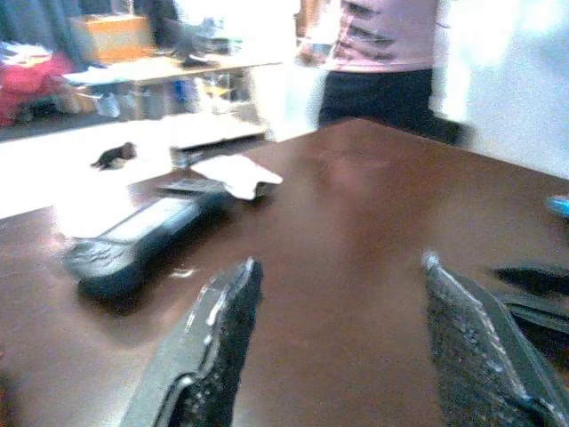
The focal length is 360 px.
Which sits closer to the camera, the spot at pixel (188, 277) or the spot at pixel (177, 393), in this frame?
the spot at pixel (177, 393)
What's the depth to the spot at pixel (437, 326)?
9.6 cm
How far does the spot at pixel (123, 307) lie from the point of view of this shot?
34.1 cm
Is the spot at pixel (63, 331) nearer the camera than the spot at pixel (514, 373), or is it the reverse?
the spot at pixel (514, 373)
